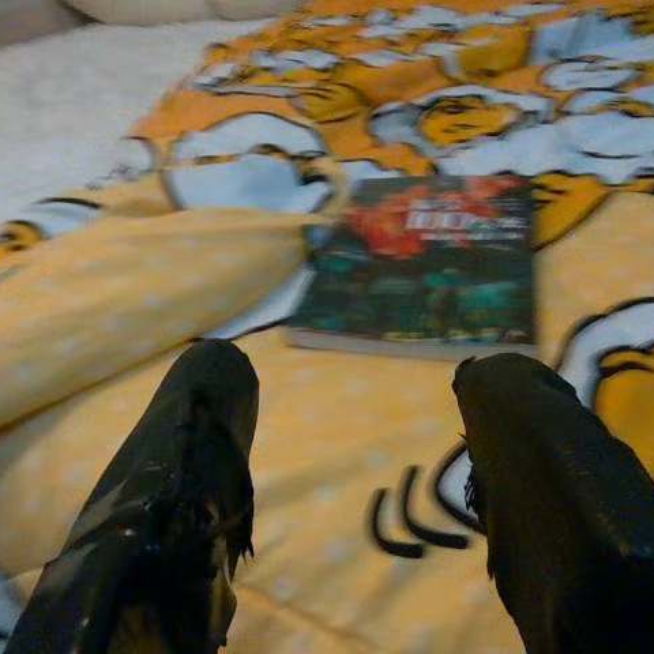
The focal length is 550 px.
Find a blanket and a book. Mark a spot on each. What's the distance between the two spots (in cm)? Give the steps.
Blanket: pixel (18, 375), depth ≈ 30.9 cm
Book: pixel (424, 273), depth ≈ 35.7 cm
Offset in the image plane ≈ 24.4 cm
Depth offset = 35.7 − 30.9 = 4.8 cm
Distance = √(offset in the image plane² + depth offset²) = √(24.4² + 4.8²) = 24.9 cm
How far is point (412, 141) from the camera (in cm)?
55.9
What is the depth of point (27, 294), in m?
0.335
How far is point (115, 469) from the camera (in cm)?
6.9
